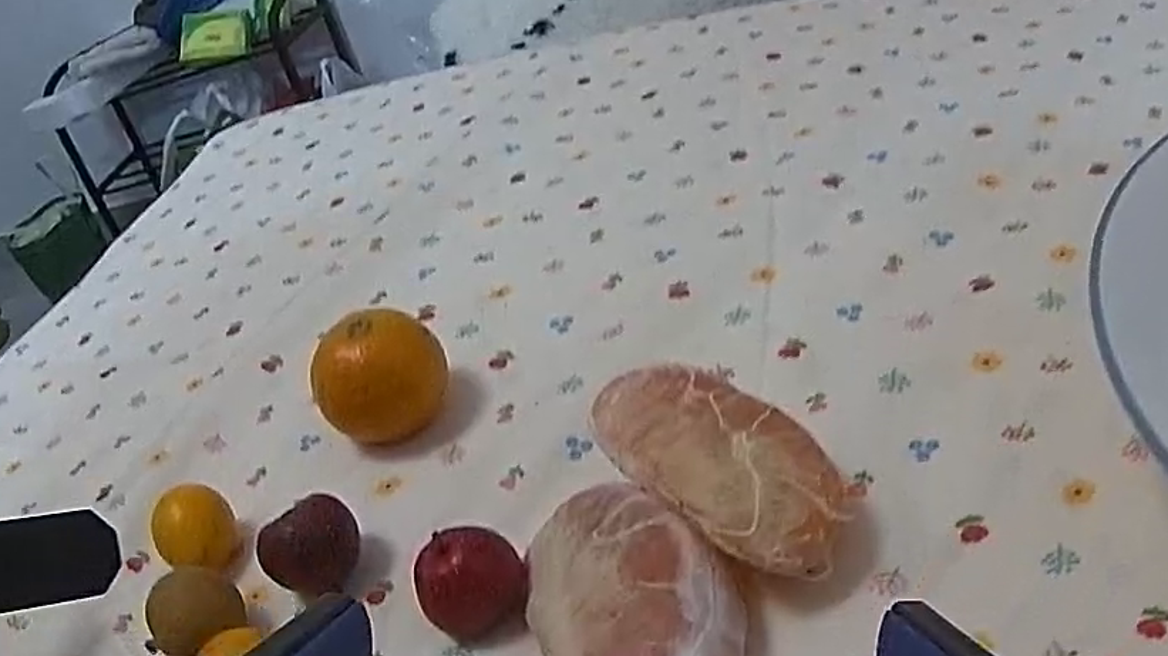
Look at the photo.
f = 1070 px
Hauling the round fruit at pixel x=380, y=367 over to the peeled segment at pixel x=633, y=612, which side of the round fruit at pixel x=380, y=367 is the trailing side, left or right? left
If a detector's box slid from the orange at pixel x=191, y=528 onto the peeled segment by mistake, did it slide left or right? right
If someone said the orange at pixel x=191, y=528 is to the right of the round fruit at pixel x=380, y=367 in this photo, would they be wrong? yes
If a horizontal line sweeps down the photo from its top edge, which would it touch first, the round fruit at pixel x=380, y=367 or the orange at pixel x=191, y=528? the round fruit
